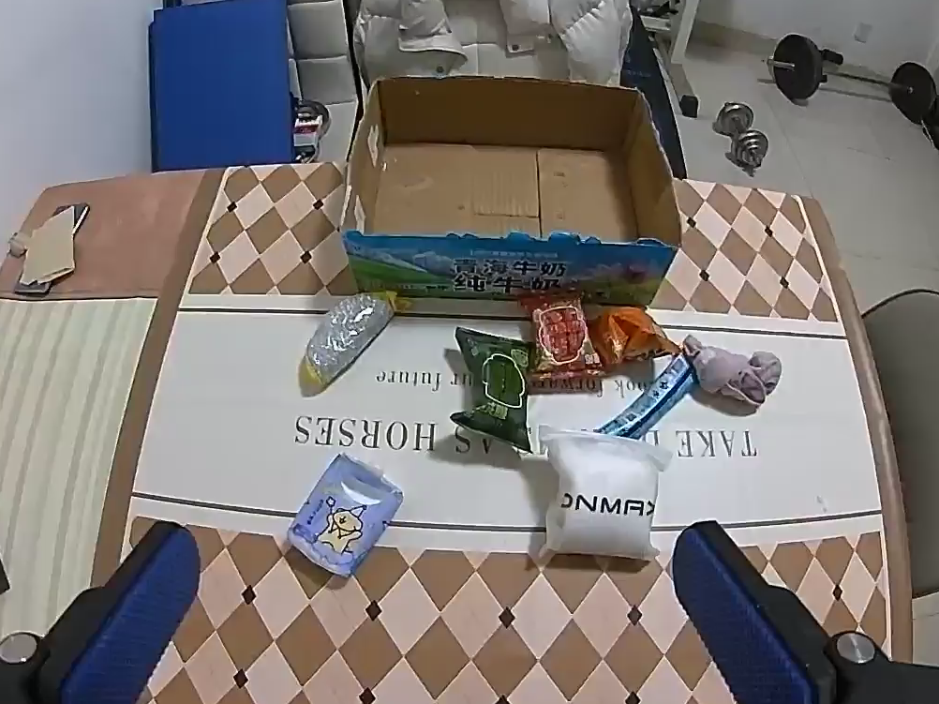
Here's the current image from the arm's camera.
If the gripper were lined up over the green packet near column 495, row 385 but meant to reach the blue cartoon pouch near column 345, row 514, which way should it shift in the image, left or right? Answer: left
If the blue cartoon pouch near column 345, row 514 and the blue strip were both pushed rightward across the camera's view, which of the blue strip or the blue cartoon pouch near column 345, row 514 would be in the lead? Answer: the blue strip
Spin the picture half a turn in its own plane. Which side of the green packet near column 495, row 385 is the blue strip on then, right or left? Answer: left
